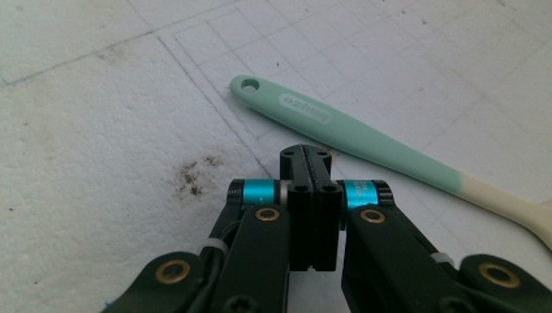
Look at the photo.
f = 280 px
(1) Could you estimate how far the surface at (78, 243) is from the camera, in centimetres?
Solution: 9.5
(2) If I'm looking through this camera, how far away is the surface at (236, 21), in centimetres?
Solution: 15.2
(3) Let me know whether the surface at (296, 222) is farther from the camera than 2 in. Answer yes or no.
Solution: Yes
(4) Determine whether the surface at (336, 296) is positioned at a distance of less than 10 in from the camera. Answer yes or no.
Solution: Yes
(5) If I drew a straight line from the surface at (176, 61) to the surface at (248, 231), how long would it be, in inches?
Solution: 4.0
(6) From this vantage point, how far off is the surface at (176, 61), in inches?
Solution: 5.3
